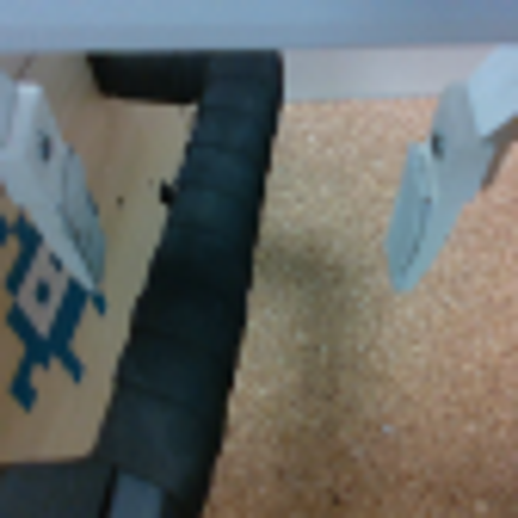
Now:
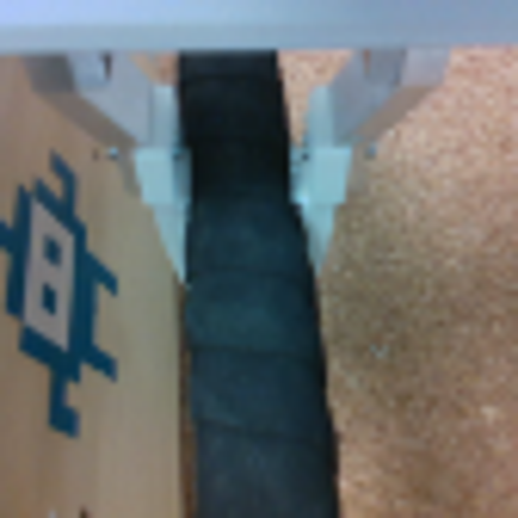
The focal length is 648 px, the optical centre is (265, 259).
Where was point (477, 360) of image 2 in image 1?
[475, 465]
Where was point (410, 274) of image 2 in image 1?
[427, 374]
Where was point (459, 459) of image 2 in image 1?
out of view
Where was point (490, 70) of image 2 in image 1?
out of view
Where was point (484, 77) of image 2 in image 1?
out of view
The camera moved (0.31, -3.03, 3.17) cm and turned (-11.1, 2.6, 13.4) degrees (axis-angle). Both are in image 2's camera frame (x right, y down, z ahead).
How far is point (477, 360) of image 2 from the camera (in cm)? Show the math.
In image 1: (475, 465)
Lens distortion: small
Without the rotation = (475, 465) rotated by (11.1, -2.6, -13.4) degrees = (462, 285)
Disparity in y = 285 − 360 = -75 px
Pixels from centre = 285 − 259 = 26 px
Depth = (focal length × move down − pixels from centre × move ahead) ÷ disparity = (648 × (-3.03) − 26 × 3.17) ÷ (-75) = (-1963.44 − 82.42) ÷ (-75) = -2045.86 ÷ (-75) = 27.3 cm
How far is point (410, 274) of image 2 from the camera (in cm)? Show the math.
In image 1: (427, 374)
Lens distortion: small
Without the rotation = (427, 374) rotated by (11.1, -2.6, -13.4) degrees = (402, 212)
Disparity in y = 212 − 274 = -62 px
Pixels from centre = 212 − 259 = -47 px
Depth = (focal length × move down − pixels from centre × move ahead) ÷ disparity = (648 × (-3.03) − (-47) × 3.17) ÷ (-62) = (-1963.44 − (-148.99)) ÷ (-62) = -1814.45 ÷ (-62) = 29.3 cm
